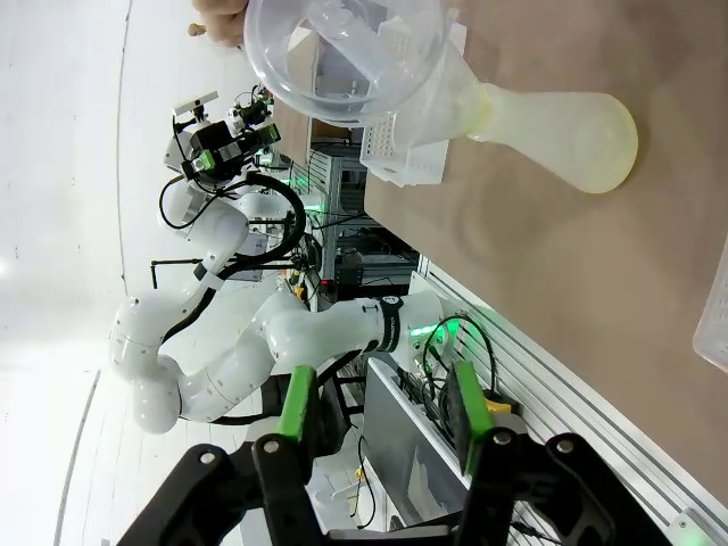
please estimate depth for the spot at (10,311) -> The depth is 3.31 metres.
depth from camera for the spot at (214,59) -> 3.38 metres or so.
Would you say the spot at (126,218) sits under 5 metres away from the camera? Return a boolean. -> true
Given the spot at (67,350) and the spot at (433,170), return the one farther from the camera. -> My answer is the spot at (67,350).
Does the spot at (578,137) lie beyond 0.13 metres of the camera? Return a boolean. -> true
Estimate how far from the lens the spot at (703,189) is. -> I'd say 0.26 metres.
